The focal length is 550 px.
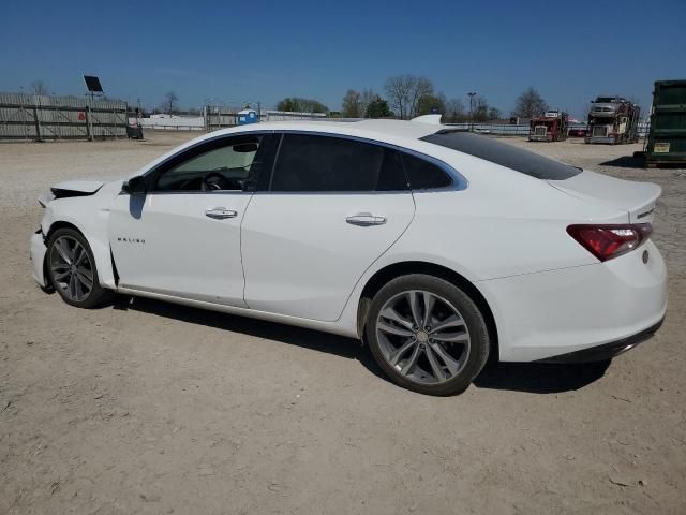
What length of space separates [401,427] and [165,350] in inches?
75.1

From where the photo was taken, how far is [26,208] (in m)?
9.60

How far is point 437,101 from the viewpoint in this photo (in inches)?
2212

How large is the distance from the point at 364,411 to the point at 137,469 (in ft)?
4.13

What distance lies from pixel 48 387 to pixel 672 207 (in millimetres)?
9854

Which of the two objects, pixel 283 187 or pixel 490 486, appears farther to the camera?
pixel 283 187

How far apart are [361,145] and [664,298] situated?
2.02 metres

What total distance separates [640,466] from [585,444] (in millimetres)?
266

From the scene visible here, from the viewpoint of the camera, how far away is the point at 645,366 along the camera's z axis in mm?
3727

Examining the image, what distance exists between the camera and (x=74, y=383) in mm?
3521

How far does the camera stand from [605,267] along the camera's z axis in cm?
285

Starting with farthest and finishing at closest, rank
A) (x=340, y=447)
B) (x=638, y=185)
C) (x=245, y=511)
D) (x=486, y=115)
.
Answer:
(x=486, y=115) > (x=638, y=185) > (x=340, y=447) > (x=245, y=511)

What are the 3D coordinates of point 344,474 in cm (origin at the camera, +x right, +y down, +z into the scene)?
(1, 105, 268)

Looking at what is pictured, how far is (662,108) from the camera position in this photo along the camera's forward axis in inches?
590

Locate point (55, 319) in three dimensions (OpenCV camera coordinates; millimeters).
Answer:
(-2393, 512, 4590)

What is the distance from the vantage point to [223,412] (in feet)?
10.5

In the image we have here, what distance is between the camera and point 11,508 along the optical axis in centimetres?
243

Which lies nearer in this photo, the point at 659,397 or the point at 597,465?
the point at 597,465

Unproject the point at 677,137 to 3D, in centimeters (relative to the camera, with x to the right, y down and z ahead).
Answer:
(928, -331, 1529)

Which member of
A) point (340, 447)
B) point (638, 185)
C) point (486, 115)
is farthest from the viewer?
point (486, 115)

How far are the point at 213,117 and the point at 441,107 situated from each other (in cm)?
2336

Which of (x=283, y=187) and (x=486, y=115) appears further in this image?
(x=486, y=115)

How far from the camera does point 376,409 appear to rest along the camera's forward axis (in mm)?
3252
